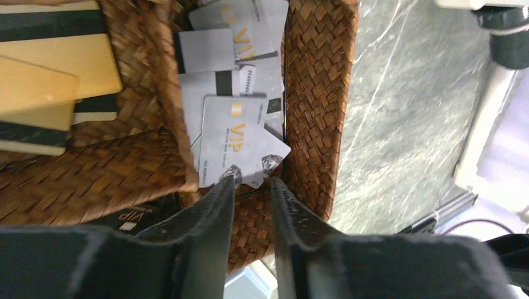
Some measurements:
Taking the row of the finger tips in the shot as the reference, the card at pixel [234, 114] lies above it.
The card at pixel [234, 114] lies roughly 8.7cm from the fingertips.
